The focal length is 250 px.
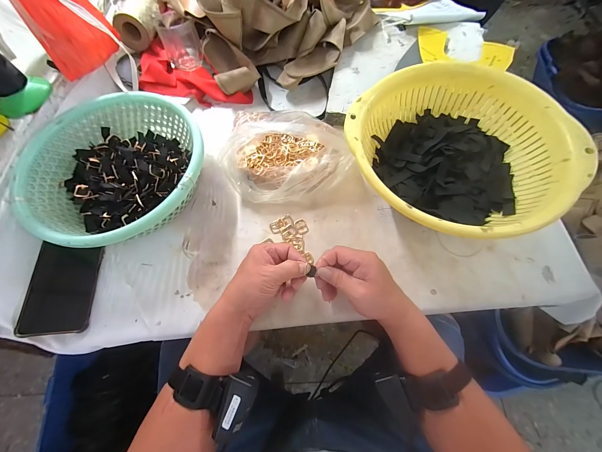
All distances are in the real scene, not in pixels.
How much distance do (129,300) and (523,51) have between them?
2035mm

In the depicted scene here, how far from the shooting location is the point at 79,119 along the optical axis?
43.9cm

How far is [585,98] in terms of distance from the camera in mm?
951

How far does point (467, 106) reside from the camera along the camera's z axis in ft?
1.389

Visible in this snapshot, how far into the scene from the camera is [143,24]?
523mm

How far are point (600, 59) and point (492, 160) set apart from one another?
3.780 feet

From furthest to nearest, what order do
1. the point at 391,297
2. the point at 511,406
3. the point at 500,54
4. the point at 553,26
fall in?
the point at 553,26 → the point at 511,406 → the point at 500,54 → the point at 391,297

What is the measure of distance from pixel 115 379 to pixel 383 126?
1.102m

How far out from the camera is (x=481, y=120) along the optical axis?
423mm

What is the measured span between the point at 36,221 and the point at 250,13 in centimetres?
48.8

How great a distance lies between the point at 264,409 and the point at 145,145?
0.506 meters

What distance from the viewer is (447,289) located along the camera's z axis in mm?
371

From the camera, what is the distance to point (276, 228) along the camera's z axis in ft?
1.372

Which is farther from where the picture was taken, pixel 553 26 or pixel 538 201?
pixel 553 26

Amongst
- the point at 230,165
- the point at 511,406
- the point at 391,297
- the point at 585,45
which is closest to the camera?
the point at 391,297

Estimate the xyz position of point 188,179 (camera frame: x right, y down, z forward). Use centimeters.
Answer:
(-15.8, -6.5, 35.4)

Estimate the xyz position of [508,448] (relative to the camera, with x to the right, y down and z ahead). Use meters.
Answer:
(0.212, 0.226, 0.259)

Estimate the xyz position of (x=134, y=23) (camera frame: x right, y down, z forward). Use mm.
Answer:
(-339, -414, 518)

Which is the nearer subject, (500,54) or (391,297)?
(391,297)

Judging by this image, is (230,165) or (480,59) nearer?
(230,165)

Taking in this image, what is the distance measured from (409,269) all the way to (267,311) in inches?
8.76

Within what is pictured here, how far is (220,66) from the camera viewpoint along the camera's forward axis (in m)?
0.550

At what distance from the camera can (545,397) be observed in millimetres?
789
